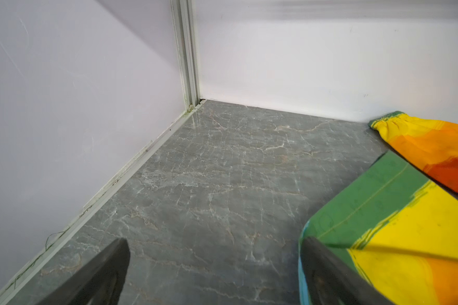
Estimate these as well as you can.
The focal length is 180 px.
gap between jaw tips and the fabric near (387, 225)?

The fabric near (387, 225) sits 221 mm from the gripper's fingertips.

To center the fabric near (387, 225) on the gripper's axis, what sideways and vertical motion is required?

To center the fabric near (387, 225) on the tool axis, the gripper moves 196 mm right and 70 mm down.

